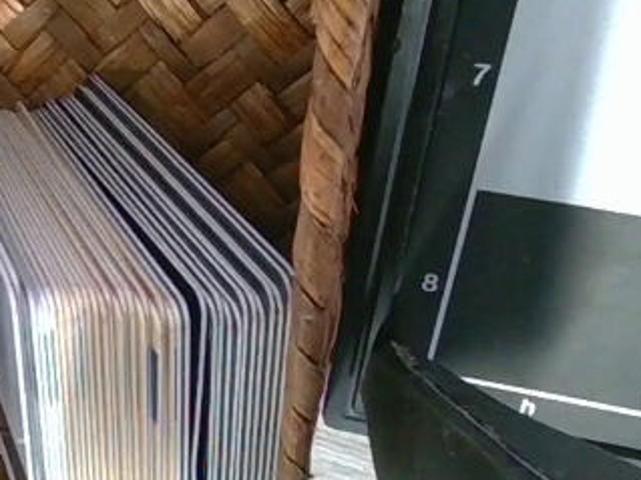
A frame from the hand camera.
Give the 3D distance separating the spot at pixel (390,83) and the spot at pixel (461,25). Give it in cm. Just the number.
1.2
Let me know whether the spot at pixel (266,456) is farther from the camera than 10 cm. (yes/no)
yes
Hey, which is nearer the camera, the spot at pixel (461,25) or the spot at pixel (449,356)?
spot at pixel (461,25)
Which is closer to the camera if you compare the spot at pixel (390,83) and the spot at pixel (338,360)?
spot at pixel (390,83)
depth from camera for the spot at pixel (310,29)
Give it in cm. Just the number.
16.7
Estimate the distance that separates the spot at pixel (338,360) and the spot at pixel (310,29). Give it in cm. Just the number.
6.2
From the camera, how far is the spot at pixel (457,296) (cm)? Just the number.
14.9
